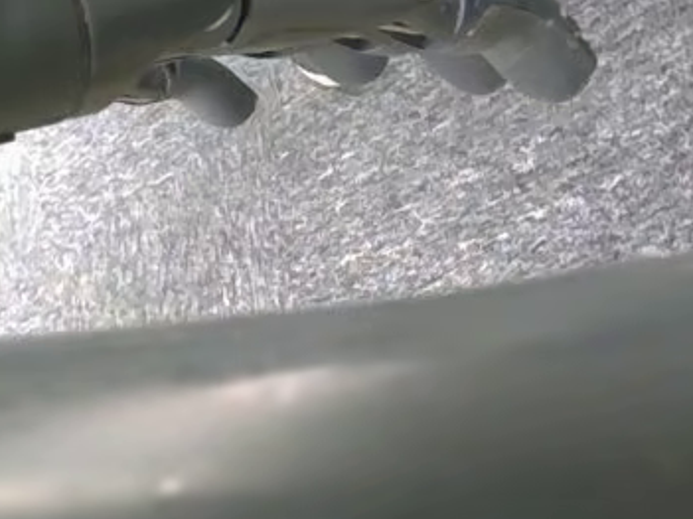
Estimate the real-world distance between pixel (338, 150) and pixel (490, 133). Use centimeters.
Roughly 11.2 cm.
Is the distance from the camera to pixel (50, 196) smaller than the distance from the camera to pixel (494, 133)? (yes/no)
No
Which one is less deep in the scene, pixel (646, 160) or pixel (198, 158)?
I'd say pixel (646, 160).
